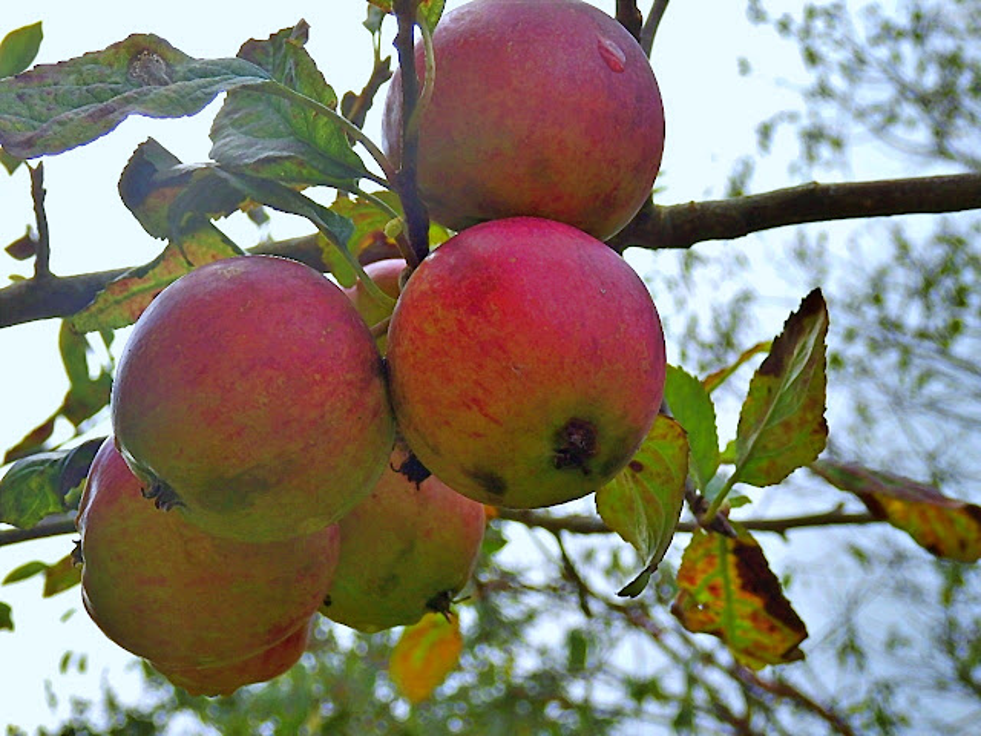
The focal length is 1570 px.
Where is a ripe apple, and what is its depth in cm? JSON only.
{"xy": [526, 362], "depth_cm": 30.8}
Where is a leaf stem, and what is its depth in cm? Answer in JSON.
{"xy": [341, 123], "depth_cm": 33.1}
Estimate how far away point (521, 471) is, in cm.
31.7
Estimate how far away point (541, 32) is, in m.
0.341
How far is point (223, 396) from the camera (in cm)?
31.0
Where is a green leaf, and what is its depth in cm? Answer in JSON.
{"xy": [785, 400], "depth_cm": 40.6}
